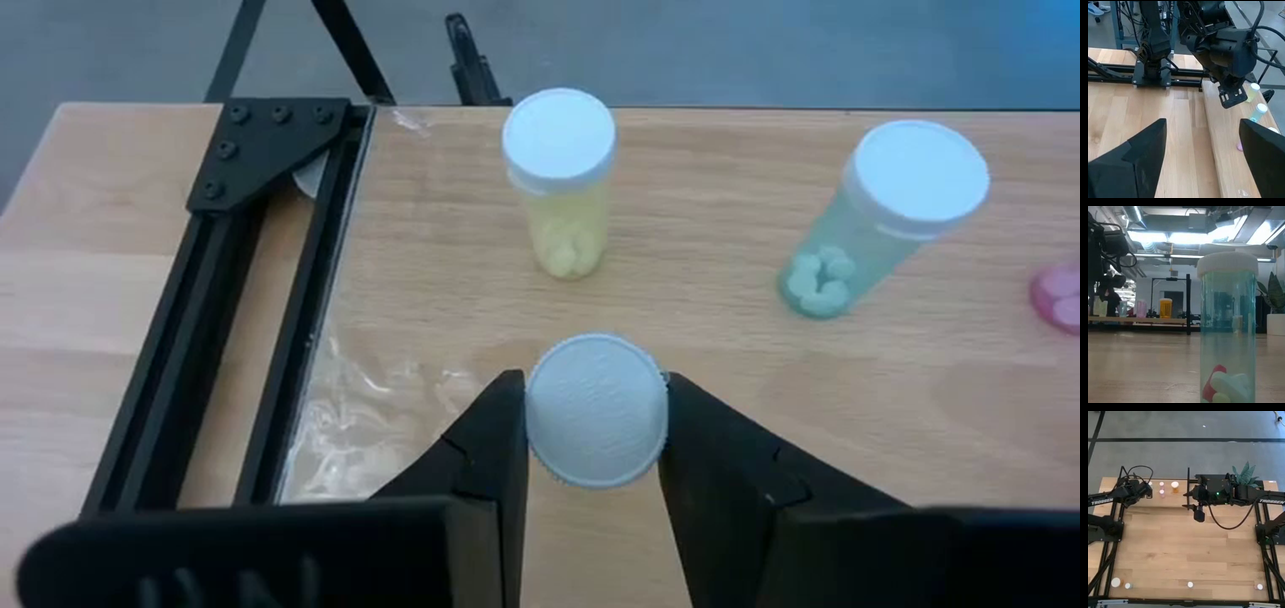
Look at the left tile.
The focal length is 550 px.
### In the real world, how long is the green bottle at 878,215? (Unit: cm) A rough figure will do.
Roughly 6 cm

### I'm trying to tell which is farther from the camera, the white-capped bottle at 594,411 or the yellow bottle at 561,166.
The yellow bottle

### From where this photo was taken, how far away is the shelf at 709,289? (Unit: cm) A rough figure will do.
Roughly 17 cm

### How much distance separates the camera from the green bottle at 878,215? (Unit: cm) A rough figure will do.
Roughly 12 cm

